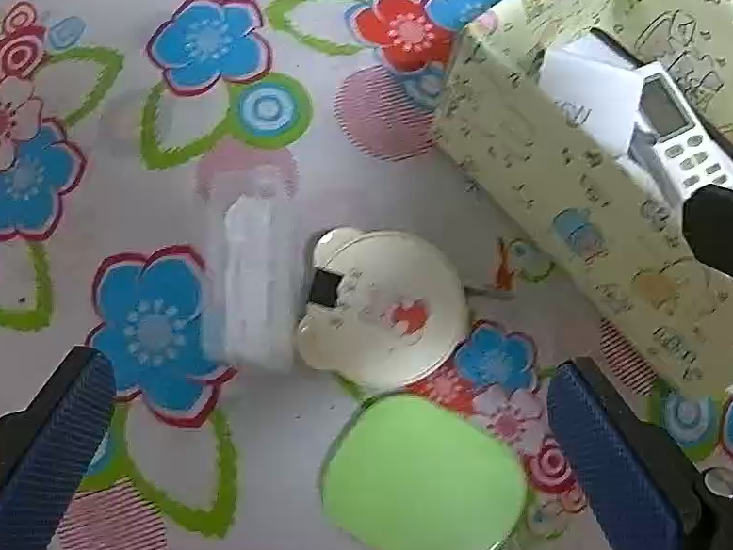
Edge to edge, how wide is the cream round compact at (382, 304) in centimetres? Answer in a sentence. My estimate is 7.7 cm.
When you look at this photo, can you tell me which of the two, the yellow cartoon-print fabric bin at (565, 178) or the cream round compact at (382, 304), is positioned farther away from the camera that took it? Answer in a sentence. The cream round compact, it's more distant.
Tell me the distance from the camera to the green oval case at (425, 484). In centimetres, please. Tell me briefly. 23.7 cm, roughly.
